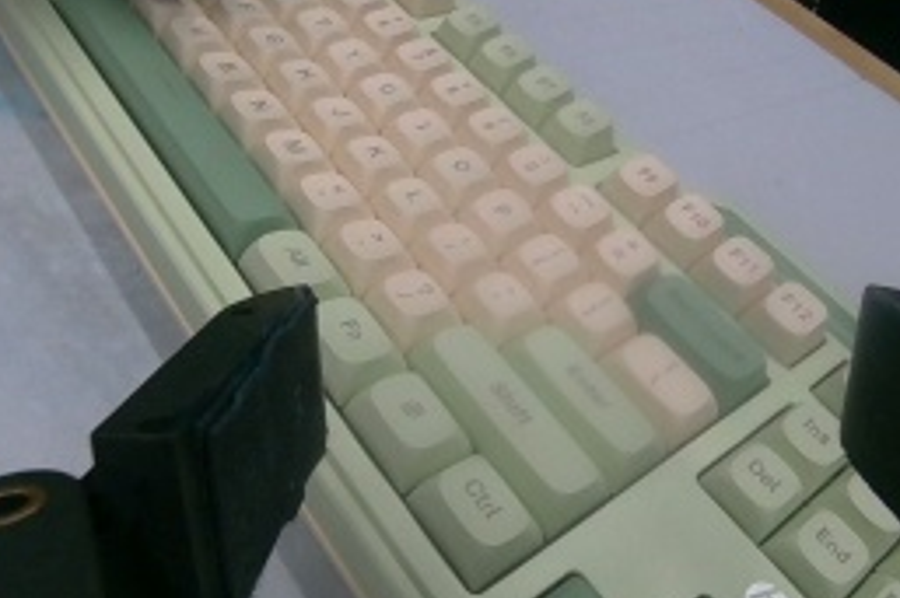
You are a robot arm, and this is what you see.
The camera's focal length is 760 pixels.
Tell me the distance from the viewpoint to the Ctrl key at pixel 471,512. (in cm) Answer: 14.3
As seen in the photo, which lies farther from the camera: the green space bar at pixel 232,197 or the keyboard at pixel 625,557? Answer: green space bar
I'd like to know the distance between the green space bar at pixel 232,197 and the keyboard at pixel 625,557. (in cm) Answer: 12.1
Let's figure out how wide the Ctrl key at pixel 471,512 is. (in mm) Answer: 16
